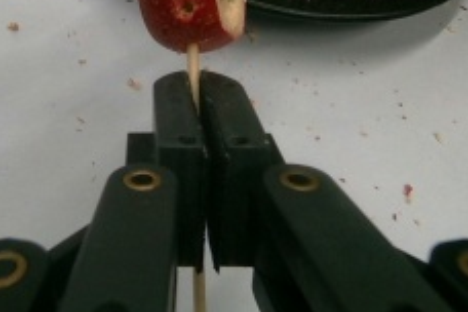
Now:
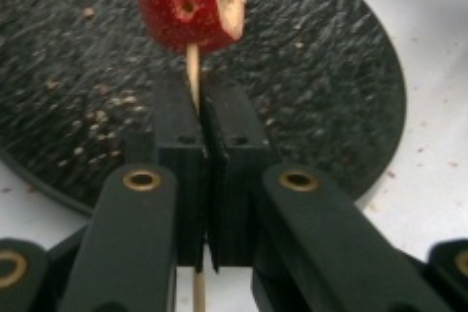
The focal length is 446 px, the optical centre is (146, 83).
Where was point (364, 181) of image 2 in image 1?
out of view
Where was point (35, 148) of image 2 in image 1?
out of view
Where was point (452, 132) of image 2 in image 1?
out of view
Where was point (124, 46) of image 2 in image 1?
out of view
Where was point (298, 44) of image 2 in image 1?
out of view
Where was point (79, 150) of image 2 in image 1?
out of view
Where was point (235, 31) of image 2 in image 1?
on the gripper
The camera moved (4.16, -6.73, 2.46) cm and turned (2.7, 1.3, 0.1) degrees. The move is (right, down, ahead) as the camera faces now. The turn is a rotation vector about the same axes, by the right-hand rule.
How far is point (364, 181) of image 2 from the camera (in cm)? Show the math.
Match in image 1: out of view, so can't triangulate
Depth by eye ≈ 16.5 cm
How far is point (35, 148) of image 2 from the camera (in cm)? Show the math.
Match in image 1: out of view, so can't triangulate
Depth by eye ≈ 16.0 cm
